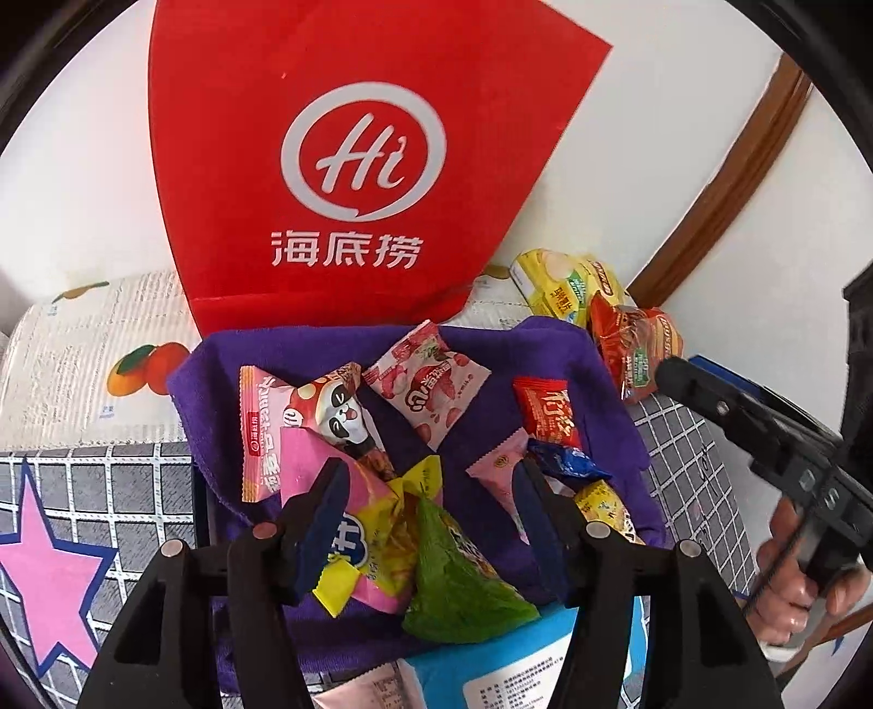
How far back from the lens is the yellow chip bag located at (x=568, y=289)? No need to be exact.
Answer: 33 centimeters
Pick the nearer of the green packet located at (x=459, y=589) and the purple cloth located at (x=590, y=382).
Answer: The green packet
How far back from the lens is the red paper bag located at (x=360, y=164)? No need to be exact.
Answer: 14 centimeters
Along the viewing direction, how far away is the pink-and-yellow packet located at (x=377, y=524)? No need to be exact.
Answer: 15 centimeters
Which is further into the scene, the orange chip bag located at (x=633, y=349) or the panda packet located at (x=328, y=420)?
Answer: The orange chip bag
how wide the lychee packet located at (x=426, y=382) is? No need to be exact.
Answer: 7 centimeters
